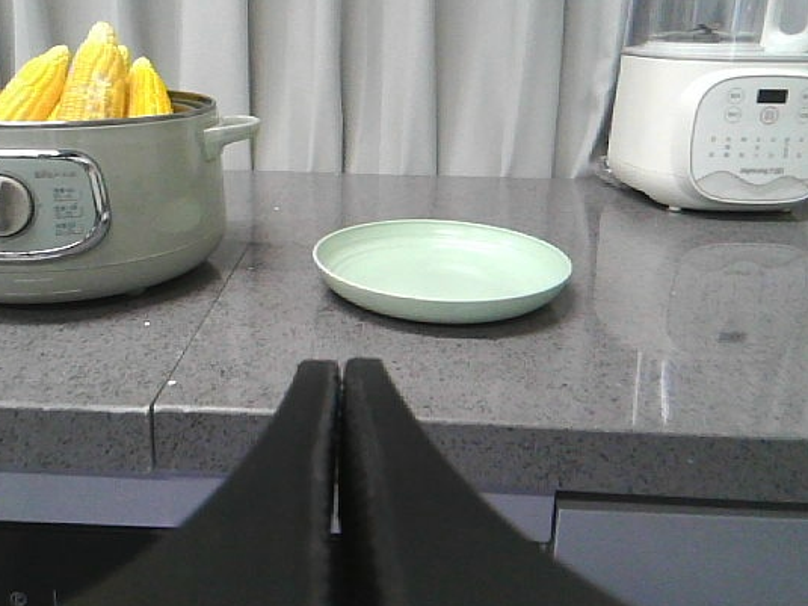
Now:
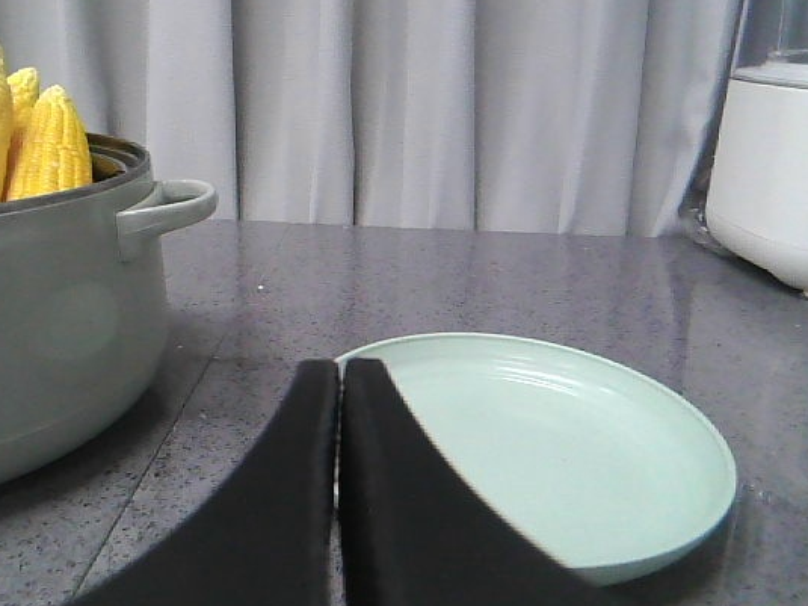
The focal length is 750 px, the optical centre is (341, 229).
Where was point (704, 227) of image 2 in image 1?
[608, 168]
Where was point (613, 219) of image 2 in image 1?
[542, 166]
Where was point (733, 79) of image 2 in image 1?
[623, 54]
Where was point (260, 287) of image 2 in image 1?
[276, 208]
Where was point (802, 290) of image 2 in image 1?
[668, 206]
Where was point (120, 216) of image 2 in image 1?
[205, 132]
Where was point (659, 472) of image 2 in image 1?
[531, 281]
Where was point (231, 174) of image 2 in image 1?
hidden
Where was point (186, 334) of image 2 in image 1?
[229, 232]
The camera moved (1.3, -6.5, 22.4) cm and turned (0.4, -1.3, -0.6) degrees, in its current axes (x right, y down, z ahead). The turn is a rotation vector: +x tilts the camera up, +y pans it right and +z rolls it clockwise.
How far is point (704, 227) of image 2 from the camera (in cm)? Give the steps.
Same point in image 1: (608, 168)
Lens distortion: small
Corrected for the turn = (608, 168) rotated by (-0.4, 1.3, 0.6) degrees = (628, 176)
Disparity in x = 628 - 704 = -76 px
Pixels from centre = 628 - 341 = 287 px
Depth = (focal length · move right - pixels from centre · move ahead) / disparity = (750 · 1.3 - 287 · 22.4) / (-76) = (975 - 6428.8) / (-76) = -5453.8 / (-76) = 71.8 cm
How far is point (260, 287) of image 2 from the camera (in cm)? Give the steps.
Same point in image 1: (276, 208)
Lens distortion: small
Corrected for the turn = (276, 208) rotated by (-0.4, 1.3, 0.6) degrees = (293, 213)
Disparity in y = 213 - 287 = -74 px
Pixels from centre = 213 - 229 = -16 px
Depth = (focal length · move down - pixels from centre · move ahead) / disparity = (750 · (-6.5) - (-16) · 22.4) / (-74) = (-4875 - (-358.4)) / (-74) = -4516.6 / (-74) = 61.0 cm
